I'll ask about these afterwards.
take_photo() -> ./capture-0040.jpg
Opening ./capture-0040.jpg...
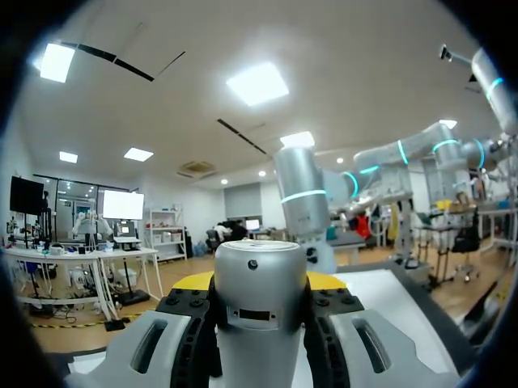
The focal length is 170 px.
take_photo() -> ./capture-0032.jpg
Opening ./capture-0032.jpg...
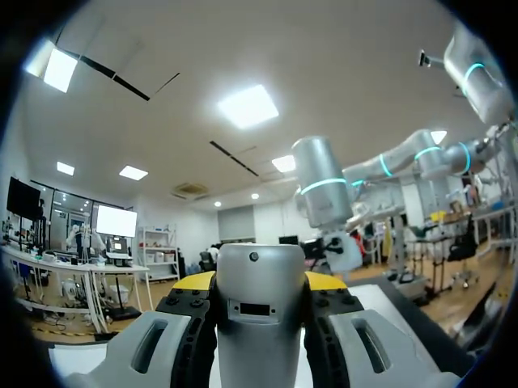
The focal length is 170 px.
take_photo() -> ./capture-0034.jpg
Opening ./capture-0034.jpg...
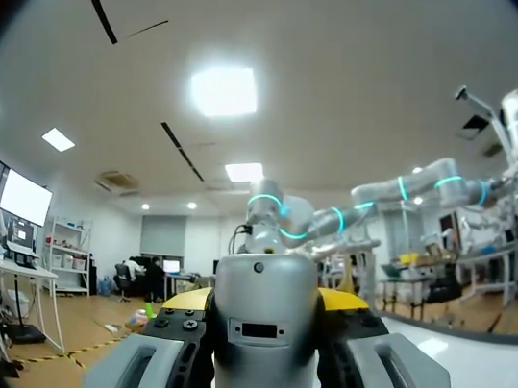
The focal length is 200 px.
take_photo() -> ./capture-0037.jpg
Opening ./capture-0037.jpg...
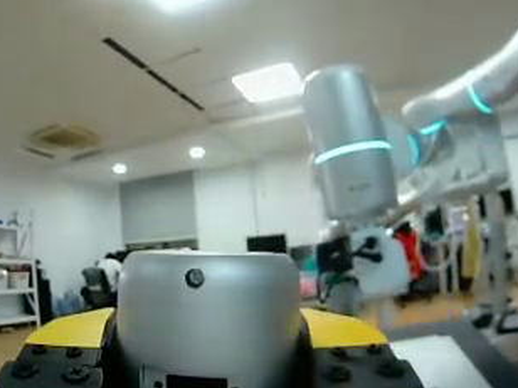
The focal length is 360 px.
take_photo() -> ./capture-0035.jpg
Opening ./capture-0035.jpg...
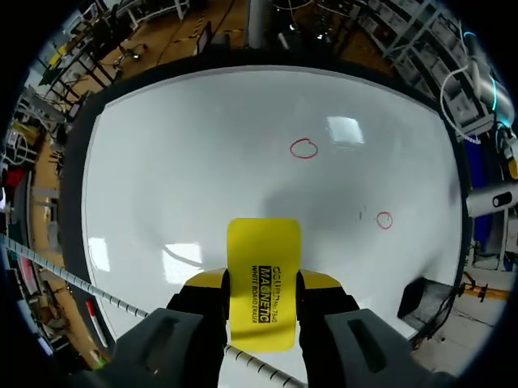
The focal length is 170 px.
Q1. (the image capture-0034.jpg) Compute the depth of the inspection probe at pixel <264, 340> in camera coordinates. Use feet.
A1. 0.2

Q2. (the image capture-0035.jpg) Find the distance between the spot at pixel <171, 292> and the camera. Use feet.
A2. 0.6

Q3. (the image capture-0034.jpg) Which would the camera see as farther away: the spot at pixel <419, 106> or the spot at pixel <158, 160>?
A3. spot at pixel <158, 160>

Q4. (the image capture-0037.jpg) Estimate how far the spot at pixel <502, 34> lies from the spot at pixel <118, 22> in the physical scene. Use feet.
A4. 11.9

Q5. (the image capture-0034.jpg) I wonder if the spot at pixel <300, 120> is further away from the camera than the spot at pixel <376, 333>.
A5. yes

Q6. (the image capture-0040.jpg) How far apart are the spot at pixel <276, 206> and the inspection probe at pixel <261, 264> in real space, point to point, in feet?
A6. 16.8

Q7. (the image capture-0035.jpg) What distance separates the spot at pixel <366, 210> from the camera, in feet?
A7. 0.7

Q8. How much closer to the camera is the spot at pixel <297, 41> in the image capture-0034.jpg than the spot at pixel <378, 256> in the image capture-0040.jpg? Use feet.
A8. 5.1

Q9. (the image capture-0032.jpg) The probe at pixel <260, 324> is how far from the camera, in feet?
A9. 0.2

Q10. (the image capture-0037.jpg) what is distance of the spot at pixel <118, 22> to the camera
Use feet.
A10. 7.2

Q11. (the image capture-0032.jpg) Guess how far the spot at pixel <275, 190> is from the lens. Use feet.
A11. 16.2

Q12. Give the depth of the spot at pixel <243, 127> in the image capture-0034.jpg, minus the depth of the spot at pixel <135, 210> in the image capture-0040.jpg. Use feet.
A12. 2.1

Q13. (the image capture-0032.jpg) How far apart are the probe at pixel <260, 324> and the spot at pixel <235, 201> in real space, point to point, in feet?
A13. 17.6

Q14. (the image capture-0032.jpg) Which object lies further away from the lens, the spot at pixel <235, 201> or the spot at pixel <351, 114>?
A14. spot at pixel <235, 201>

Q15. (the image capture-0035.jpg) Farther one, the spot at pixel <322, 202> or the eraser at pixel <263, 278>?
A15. spot at pixel <322, 202>

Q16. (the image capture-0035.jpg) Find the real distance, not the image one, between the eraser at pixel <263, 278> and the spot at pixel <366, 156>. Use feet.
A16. 0.7

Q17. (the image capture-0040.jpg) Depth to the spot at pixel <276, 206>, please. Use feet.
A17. 17.0

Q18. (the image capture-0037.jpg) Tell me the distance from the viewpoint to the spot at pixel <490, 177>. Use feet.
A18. 5.9

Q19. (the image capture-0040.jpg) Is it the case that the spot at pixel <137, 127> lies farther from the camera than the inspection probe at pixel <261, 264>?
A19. yes

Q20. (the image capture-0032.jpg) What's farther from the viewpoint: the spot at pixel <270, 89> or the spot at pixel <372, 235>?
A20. spot at pixel <372, 235>

